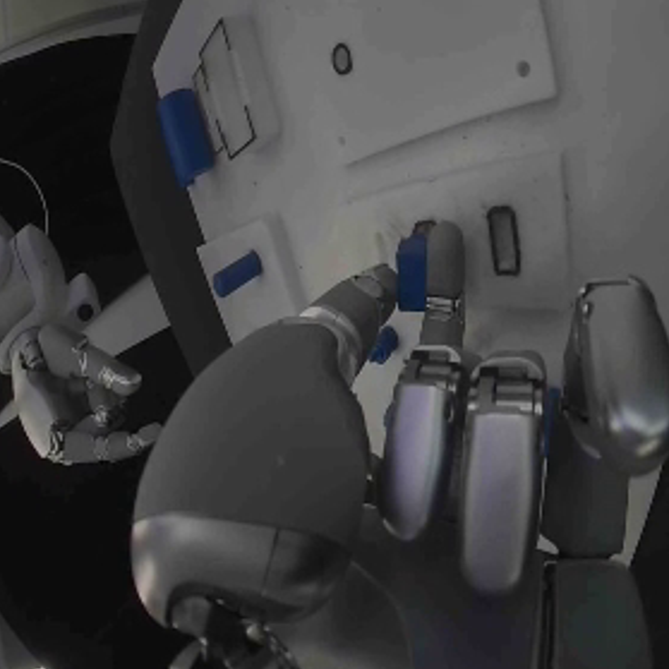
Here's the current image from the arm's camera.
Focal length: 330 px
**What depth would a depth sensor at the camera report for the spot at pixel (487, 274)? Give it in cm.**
12.9 cm

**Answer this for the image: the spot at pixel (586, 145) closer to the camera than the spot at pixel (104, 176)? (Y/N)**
Y

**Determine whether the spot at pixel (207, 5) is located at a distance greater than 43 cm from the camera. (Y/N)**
N

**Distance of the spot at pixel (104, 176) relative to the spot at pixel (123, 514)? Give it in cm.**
109.8 cm

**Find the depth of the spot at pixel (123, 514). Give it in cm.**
106.5 cm

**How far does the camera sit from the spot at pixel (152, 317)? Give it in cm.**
141.2 cm

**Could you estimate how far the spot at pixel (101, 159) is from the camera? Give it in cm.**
114.7 cm

